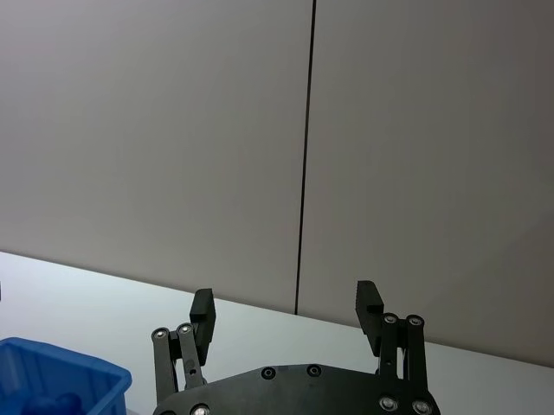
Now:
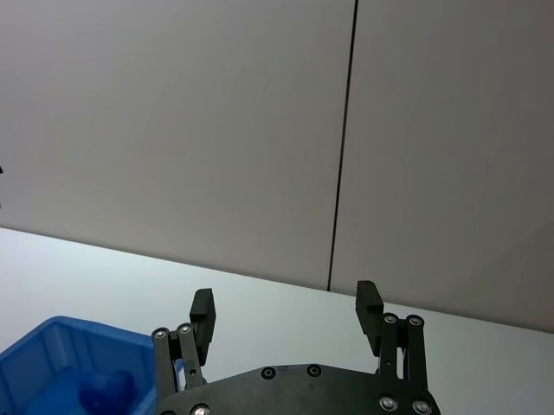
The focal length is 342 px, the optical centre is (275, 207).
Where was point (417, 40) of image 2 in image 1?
[368, 71]
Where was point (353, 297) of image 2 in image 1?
[321, 320]
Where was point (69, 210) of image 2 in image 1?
[47, 231]
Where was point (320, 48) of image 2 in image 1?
[279, 78]
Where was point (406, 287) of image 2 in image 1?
hidden
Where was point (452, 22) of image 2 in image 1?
[398, 55]
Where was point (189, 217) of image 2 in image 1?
[160, 239]
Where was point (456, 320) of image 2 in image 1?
hidden
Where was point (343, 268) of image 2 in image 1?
[308, 291]
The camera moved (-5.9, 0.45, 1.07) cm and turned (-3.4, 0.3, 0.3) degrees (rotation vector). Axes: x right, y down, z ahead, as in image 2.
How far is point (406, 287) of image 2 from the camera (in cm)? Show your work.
Match in image 1: hidden, so can't triangulate
Depth by eye ≈ 53.9 cm
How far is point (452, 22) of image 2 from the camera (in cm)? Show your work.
Match in image 1: (398, 55)
Lens distortion: small
Corrected for the turn = (398, 55) rotated by (3.4, -0.3, -0.3) degrees = (399, 30)
Disparity in x = 399 − 452 = -53 px
Pixels from centre = 399 − 275 = 124 px
Depth = (focal length × move right − pixels from centre × move ahead) / disparity = (342 × (-5.9) − 124 × 1.07) / (-53) = (-2017.8 − 132.68) / (-53) = -2150.48 / (-53) = 40.6 cm
